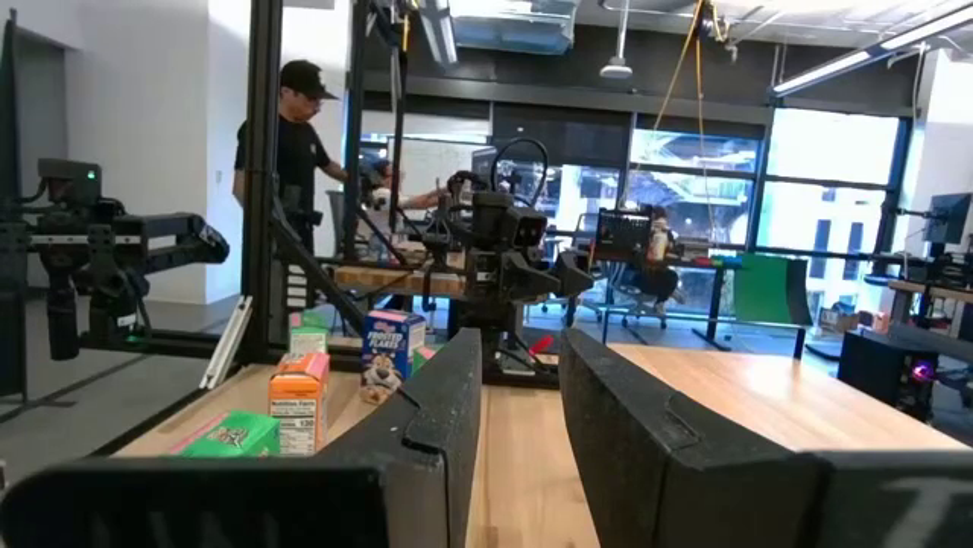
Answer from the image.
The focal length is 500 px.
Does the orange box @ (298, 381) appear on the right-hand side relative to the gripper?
no

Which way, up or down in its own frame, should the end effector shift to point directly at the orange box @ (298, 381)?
down

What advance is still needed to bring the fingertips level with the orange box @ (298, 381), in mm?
259 millimetres

